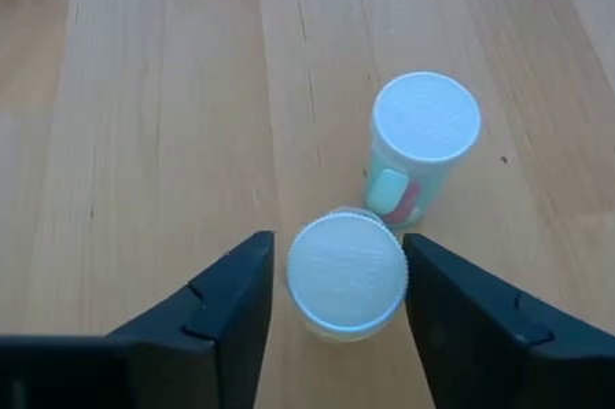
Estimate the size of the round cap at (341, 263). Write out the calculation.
True span: about 2.6 cm
Opposite edges: (319, 219), (374, 328)
Span in pixels = sqrt((374 - 319)^2 + (328 - 219)^2) = 122 px
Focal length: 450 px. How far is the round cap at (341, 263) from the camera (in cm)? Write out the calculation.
Depth = focal length * true span / span in pixels = 450 * 2.6 / 122 = 9.6 cm
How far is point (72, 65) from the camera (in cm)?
20.1
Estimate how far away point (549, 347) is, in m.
0.056
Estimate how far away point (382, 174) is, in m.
0.128
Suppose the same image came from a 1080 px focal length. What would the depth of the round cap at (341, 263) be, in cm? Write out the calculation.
Depth = focal length * true span / span in pixels = 1080 * 2.6 / 122 = 23.0 cm
